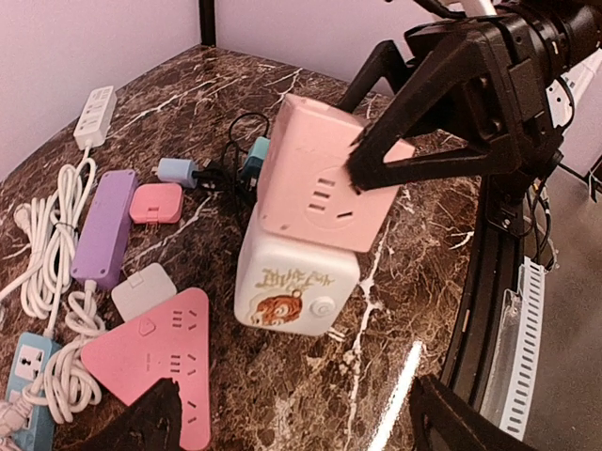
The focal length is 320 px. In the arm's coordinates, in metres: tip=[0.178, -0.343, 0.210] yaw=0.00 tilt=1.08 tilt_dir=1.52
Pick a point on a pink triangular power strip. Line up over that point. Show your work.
Pink triangular power strip: pixel (162, 343)
Where the gripper would land: (277, 424)
Offset right in the image ≈ -0.103 m
Offset up in the image ≈ 0.061 m
Image right, in the arm's axes = (cos(yaw), sin(yaw)) = (cos(0.00), sin(0.00)) = (1.000, 0.000)
Image up, in the arm's axes = (-sin(yaw), cos(yaw)) = (0.000, 1.000)
Move = offset right × image right + offset up × image up = -0.103 × (1.000, 0.000) + 0.061 × (0.000, 1.000) = (-0.103, 0.061) m
Target = tip + move = (0.178, -0.343) + (-0.103, 0.061) = (0.075, -0.282) m
Distance to move = √((-0.103)² + 0.061²) = 0.120 m
Lined up already (within 0.02 m)? 0.120 ≥ 0.02, so no
